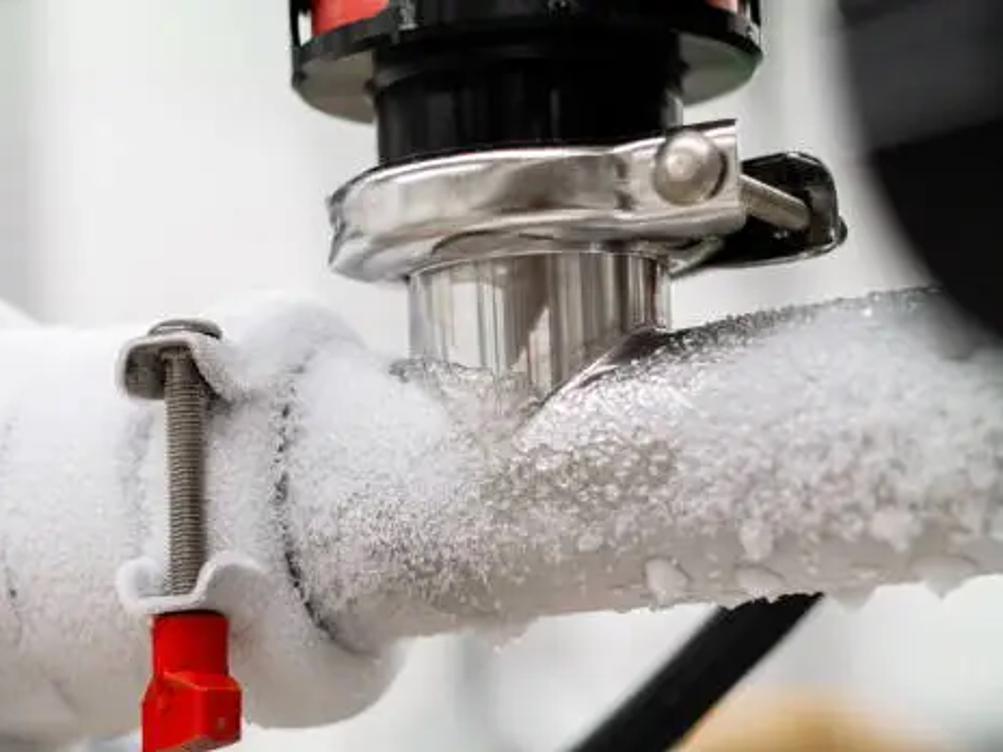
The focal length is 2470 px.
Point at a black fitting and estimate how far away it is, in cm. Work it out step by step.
Position in the image: (524, 91)
Edge pixels: (375, 104), (679, 78)
Size in pixels = sqrt((679 - 375)^2 + (104 - 78)^2) = 305 px
Real size: about 4.8 cm
Depth = focal length * real size / size in pixels = 2470 * 4.8 / 305 = 38.9 cm
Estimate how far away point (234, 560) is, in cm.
38.6
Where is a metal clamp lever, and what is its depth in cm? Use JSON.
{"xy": [182, 636], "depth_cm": 38.2}
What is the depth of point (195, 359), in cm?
38.9
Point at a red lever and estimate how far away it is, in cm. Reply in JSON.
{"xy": [191, 688], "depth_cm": 37.6}
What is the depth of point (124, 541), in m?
0.399
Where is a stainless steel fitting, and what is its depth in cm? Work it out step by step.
Position in the image: (554, 245)
Edge pixels: (338, 271), (835, 202)
Size in pixels = sqrt((835 - 338)^2 + (271 - 202)^2) = 502 px
Real size: about 7.9 cm
Depth = focal length * real size / size in pixels = 2470 * 7.9 / 502 = 38.9 cm
